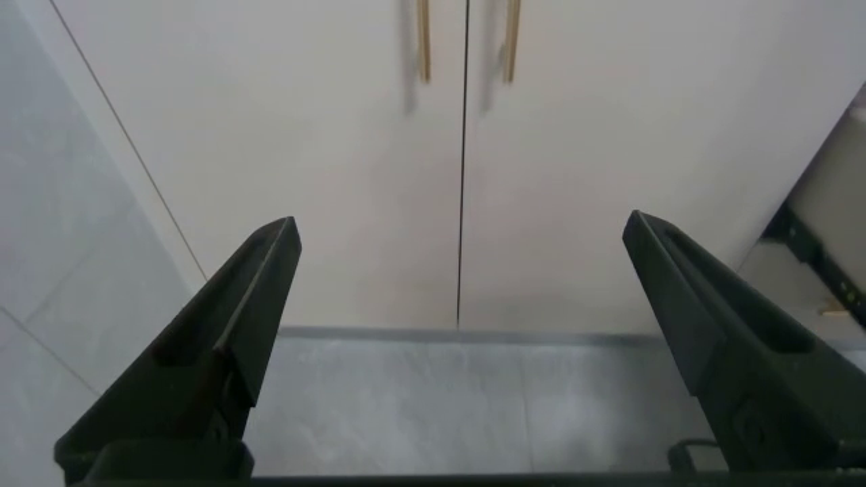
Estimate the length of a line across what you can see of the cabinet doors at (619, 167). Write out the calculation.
True size: about 37.8 cm
Opposite edges: (467, 167), (805, 167)
Apparent size = 805 - 467 = 338 px
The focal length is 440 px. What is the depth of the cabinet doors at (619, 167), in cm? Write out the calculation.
Distance from the camera = focal length * true size / apparent size = 440 * 37.8 / 338 = 49.2 cm
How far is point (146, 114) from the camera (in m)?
0.49
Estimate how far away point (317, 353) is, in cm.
83.2
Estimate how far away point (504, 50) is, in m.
0.42
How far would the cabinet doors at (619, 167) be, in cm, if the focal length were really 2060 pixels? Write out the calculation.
Distance from the camera = focal length * true size / apparent size = 2060 * 37.8 / 338 = 230.4 cm
